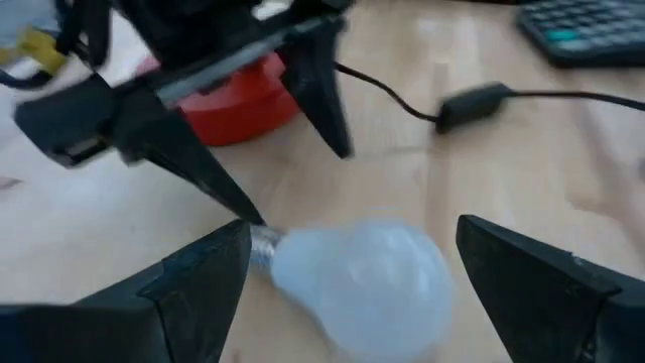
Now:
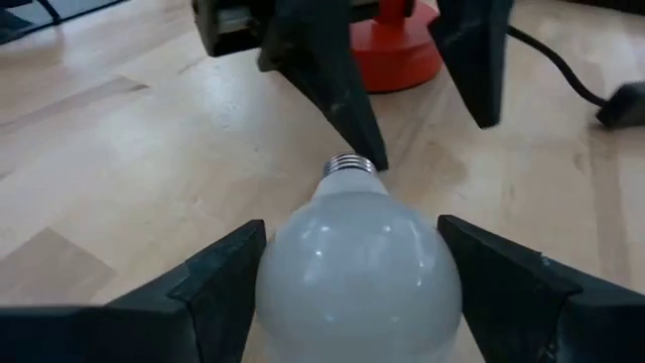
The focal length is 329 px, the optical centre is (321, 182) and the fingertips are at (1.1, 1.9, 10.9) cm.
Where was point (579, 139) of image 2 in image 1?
[420, 148]
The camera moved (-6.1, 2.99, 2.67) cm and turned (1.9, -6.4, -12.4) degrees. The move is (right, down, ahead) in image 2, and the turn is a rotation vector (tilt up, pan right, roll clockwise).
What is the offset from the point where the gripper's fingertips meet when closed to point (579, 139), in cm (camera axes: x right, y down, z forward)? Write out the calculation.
Match in image 1: (420, 148)
Lens distortion: small
With the camera's turn undone = (420, 148) rotated by (-1.9, 6.4, 12.4) degrees = (465, 185)
Shift in x = 465 - 579 = -114 px
Pixels from centre = 465 - 321 = 144 px
Depth = (focal length * move right - pixels from centre * move ahead) / shift = (329 * (-6.1) - 144 * 2.67) / (-114) = (-2006.9 - 384.48) / (-114) = -2391.38 / (-114) = 21.0 cm
Right of the camera ≈ 16.7 cm
Down from the camera ≈ -2.7 cm
From the fingertips = (right, down, depth) - fingertips = (16.7, -2.7, 21.0) - (1.1, 1.9, 10.9) = (15.6, -4.6, 10.1) cm
Between the fingers? no
